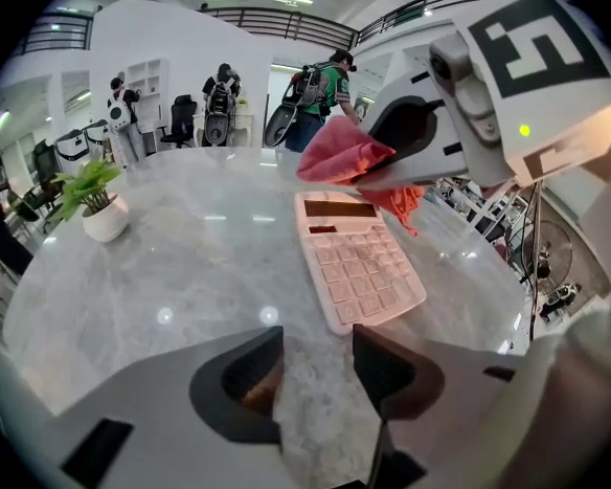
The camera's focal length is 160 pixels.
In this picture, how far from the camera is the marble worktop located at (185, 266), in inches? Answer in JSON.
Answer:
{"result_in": 5.1}
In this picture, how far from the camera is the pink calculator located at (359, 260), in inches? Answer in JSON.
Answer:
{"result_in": 5.6}
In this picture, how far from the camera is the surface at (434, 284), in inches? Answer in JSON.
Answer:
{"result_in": 6.6}
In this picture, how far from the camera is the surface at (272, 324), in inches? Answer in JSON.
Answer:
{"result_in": 4.3}
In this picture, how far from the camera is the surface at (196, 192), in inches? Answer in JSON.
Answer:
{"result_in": 8.7}
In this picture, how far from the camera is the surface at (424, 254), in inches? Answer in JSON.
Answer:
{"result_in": 8.3}
